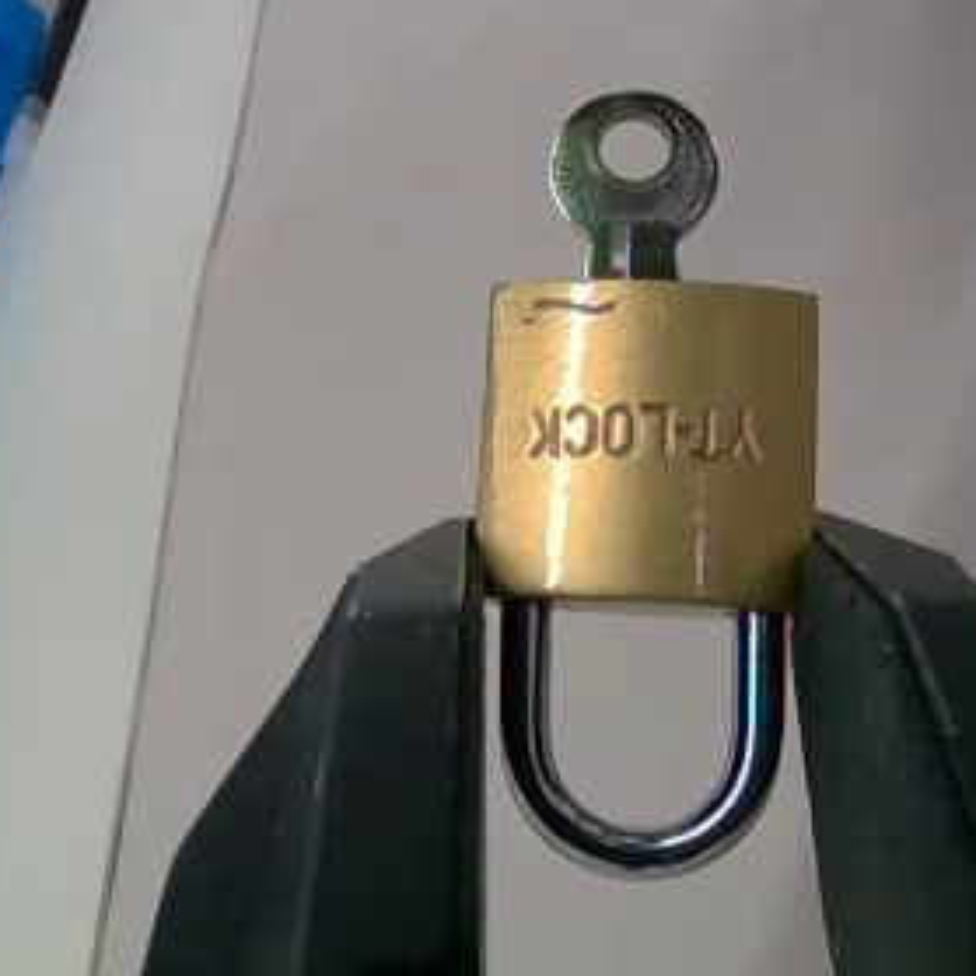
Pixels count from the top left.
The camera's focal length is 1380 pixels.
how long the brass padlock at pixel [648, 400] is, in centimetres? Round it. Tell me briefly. I make the brass padlock at pixel [648, 400] about 6 cm.
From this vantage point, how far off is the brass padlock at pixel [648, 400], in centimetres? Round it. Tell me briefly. Estimated at 10 cm.
